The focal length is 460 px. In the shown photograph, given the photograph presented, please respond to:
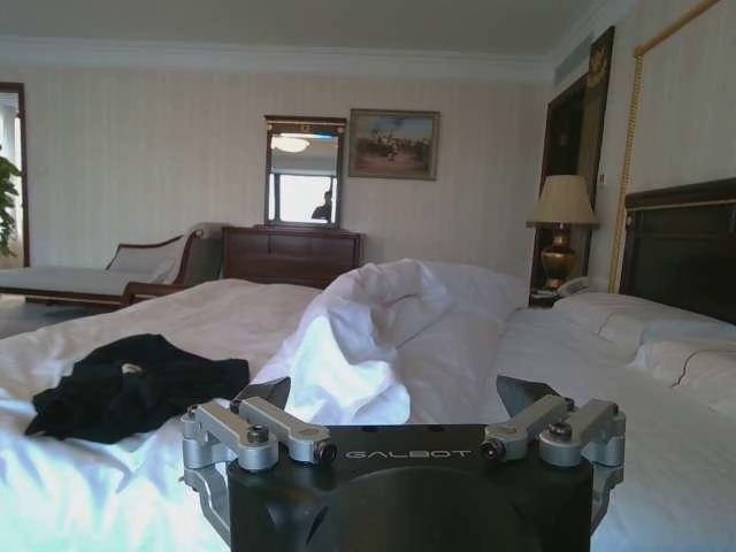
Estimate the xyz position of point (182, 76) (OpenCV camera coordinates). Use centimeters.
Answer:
(-170.4, -187.1, 411.4)

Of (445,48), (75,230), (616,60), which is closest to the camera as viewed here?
(616,60)

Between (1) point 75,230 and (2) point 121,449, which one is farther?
(1) point 75,230

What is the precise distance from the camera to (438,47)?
3.811 meters

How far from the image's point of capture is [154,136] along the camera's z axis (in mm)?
4195

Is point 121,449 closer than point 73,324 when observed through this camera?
Yes

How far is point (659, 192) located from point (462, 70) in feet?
7.974

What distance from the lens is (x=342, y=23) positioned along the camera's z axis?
346.9 centimetres

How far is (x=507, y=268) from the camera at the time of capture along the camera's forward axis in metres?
4.125

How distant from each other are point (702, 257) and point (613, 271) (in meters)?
0.729

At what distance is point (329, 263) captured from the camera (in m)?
3.751

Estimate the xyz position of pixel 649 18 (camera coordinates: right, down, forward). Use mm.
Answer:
(1473, -1383, 2371)

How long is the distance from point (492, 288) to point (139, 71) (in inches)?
162.81

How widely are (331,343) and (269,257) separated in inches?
131.24

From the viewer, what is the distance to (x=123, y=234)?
432.7cm

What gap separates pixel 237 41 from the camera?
392.7cm

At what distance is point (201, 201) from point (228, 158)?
0.478 metres

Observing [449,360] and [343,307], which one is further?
[449,360]

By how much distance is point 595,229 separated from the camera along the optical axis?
2.845 m

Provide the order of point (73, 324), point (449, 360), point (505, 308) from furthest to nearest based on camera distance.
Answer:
point (505, 308) > point (73, 324) > point (449, 360)

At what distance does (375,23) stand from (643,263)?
259.4 centimetres

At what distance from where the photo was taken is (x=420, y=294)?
44.59 inches

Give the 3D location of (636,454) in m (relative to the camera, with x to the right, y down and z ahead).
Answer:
(0.464, 0.301, 0.782)
